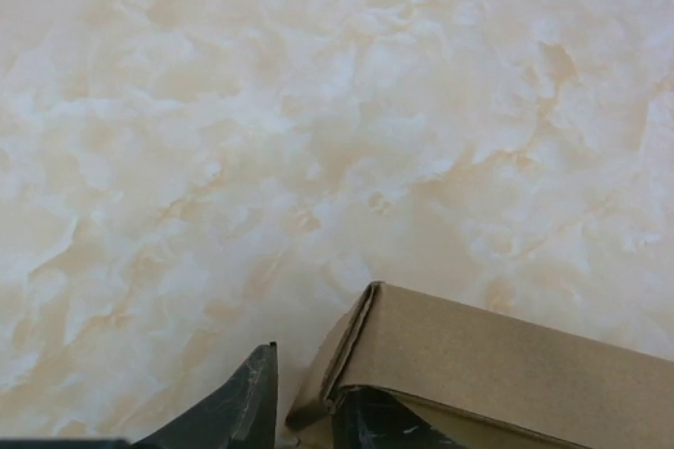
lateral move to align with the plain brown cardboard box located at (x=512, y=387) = right by 4.2 cm
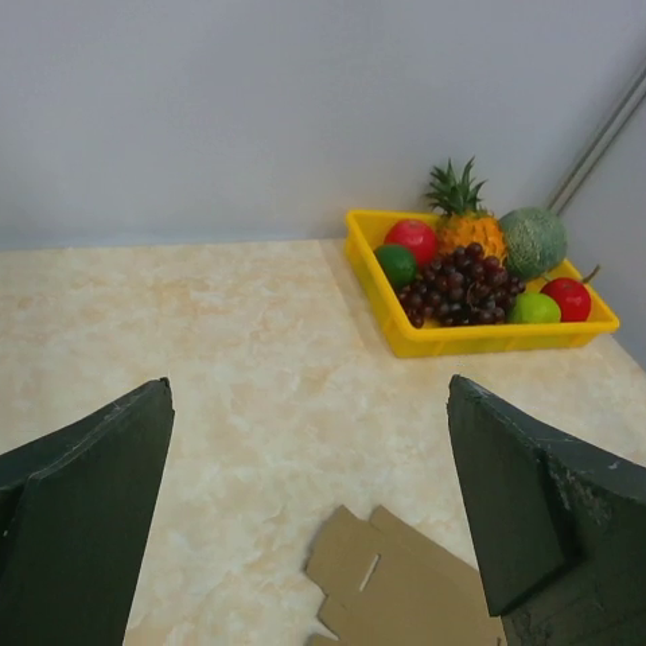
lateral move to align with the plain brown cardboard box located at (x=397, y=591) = right by 8.4 cm
